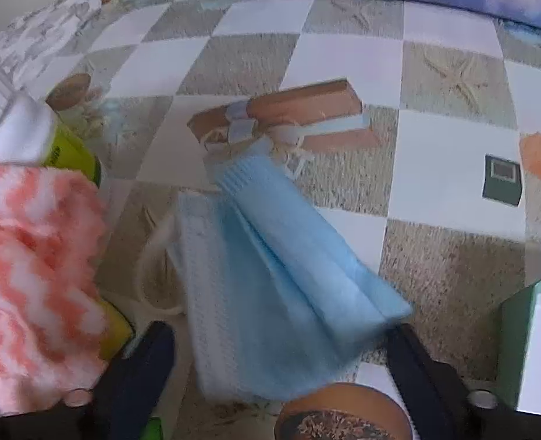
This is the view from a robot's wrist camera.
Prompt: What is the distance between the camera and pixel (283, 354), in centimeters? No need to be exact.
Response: The depth is 11 cm.

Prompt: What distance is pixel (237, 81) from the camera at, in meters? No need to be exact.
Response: About 0.20 m.

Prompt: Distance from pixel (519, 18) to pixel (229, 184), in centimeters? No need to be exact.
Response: Looks like 24 cm.

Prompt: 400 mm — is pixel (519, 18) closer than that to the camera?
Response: yep

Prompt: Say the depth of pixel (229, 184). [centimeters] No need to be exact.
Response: 14 cm or so.

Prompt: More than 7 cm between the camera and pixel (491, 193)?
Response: yep

